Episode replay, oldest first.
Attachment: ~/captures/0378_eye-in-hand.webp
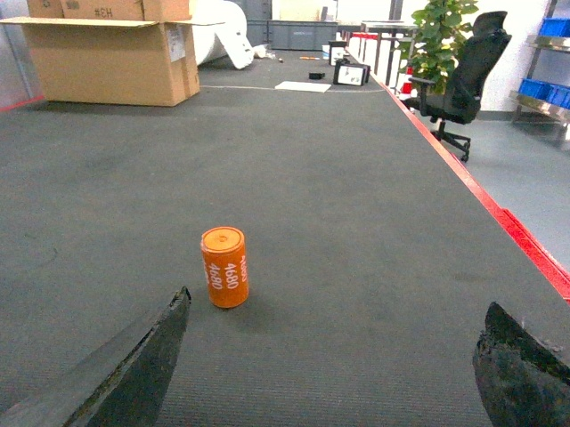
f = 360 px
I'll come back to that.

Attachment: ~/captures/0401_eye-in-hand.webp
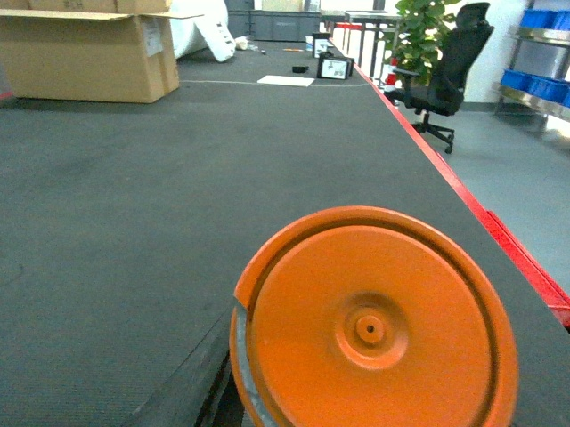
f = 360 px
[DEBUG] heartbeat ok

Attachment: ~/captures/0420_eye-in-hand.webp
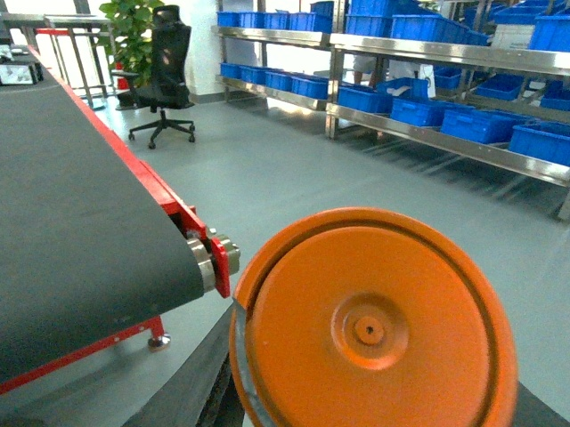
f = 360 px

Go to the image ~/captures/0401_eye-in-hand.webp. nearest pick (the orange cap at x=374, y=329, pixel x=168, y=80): The orange cap at x=374, y=329.
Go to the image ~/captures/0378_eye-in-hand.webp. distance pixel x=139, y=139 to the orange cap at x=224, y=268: 26 in.
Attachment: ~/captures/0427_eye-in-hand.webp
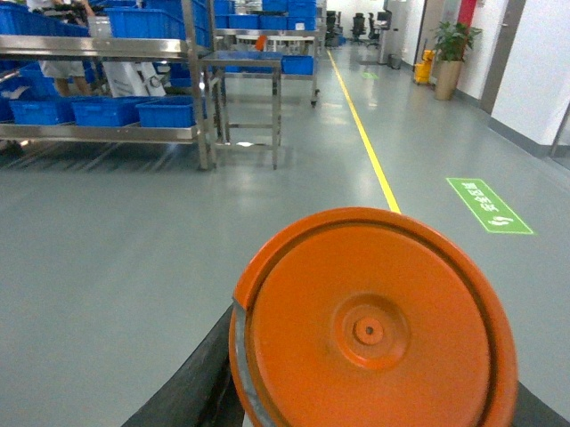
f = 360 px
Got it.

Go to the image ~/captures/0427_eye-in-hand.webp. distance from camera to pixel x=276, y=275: 3 in.
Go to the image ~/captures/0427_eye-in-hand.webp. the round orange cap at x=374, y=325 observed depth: 3 in.
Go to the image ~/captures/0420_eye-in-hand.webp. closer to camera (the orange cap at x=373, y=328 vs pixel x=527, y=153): The orange cap at x=373, y=328.
